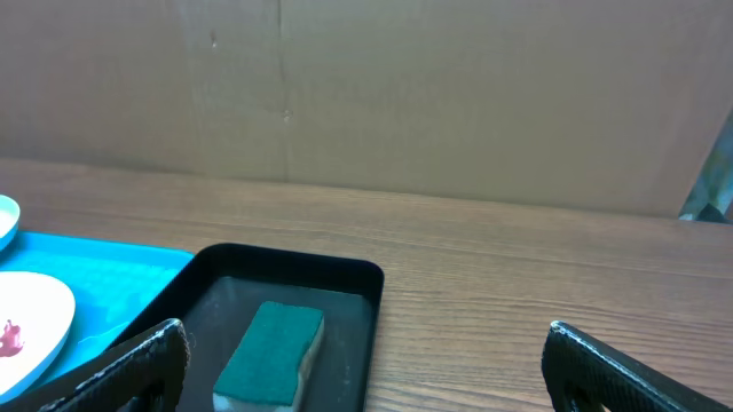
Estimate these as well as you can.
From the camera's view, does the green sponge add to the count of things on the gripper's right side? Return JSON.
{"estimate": "no"}
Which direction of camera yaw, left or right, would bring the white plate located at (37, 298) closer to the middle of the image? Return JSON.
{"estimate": "left"}
